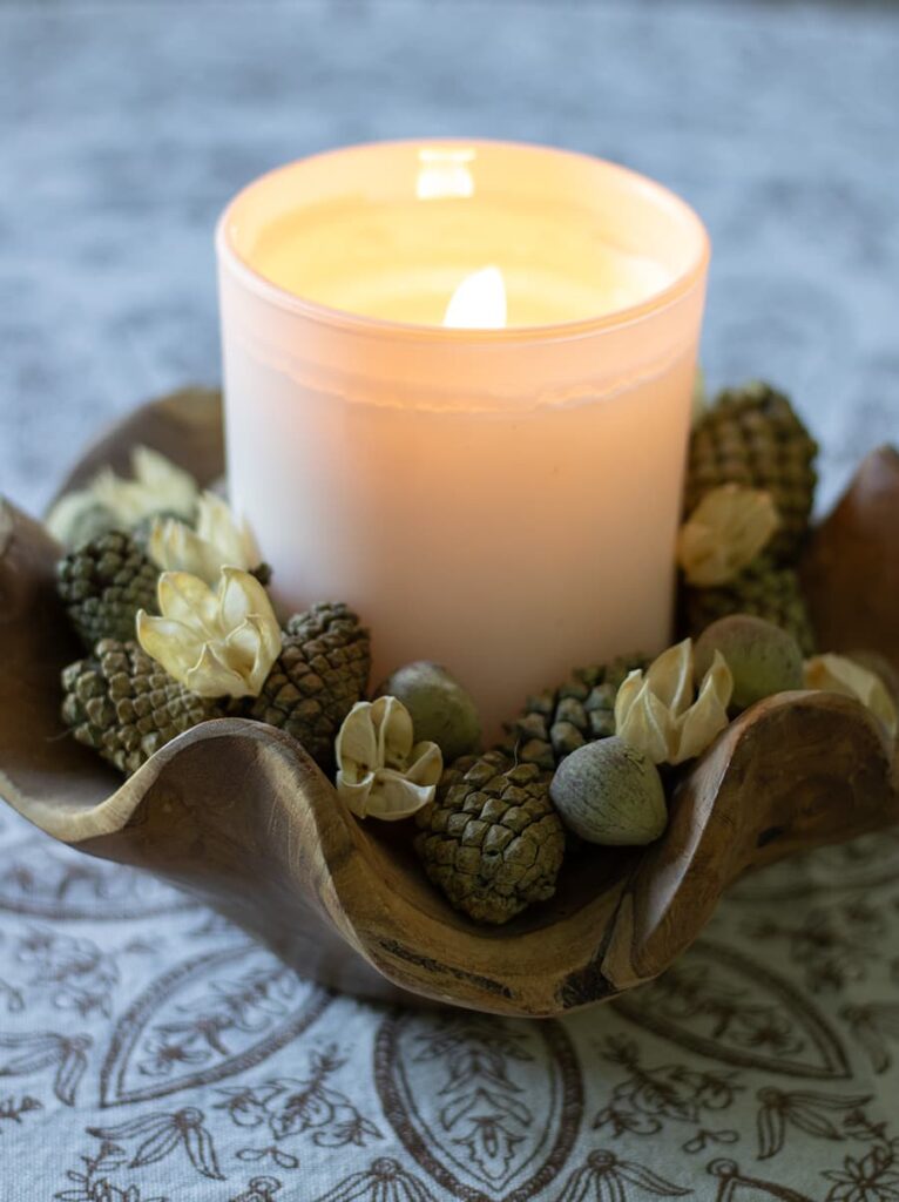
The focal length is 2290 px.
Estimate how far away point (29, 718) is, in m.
0.385
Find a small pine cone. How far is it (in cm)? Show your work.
Location: (756, 459)
Edges: (720, 394), (804, 537)
Span in the image = √((804 - 720)² + (537 - 394)²) = 166 px
Real span ≈ 3.2 cm
Distance from the camera = focal length × real span / span in the image = 2290 × 3.2 / 166 = 44.1 cm
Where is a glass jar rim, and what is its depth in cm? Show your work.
Location: (450, 332)
Edges: (218, 252), (709, 252)
Span in the image = 709 - 218 = 491 px
Real span ≈ 8.1 cm
Distance from the camera = focal length × real span / span in the image = 2290 × 8.1 / 491 = 37.8 cm
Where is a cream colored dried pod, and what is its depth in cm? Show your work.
Location: (126, 497)
Edges: (46, 521), (191, 477)
Span in the image = √((191 - 46)² + (521 - 477)²) = 152 px
Real span ≈ 2.9 cm
Distance from the camera = focal length × real span / span in the image = 2290 × 2.9 / 152 = 43.7 cm
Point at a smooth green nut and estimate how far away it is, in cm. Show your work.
Location: (610, 795)
Edges: (560, 764), (664, 826)
Span in the image = √((664 - 560)² + (826 - 764)²) = 121 px
Real span ≈ 1.9 cm
Distance from the camera = focal length × real span / span in the image = 2290 × 1.9 / 121 = 36.0 cm
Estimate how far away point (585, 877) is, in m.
0.370
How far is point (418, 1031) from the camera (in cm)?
37.8
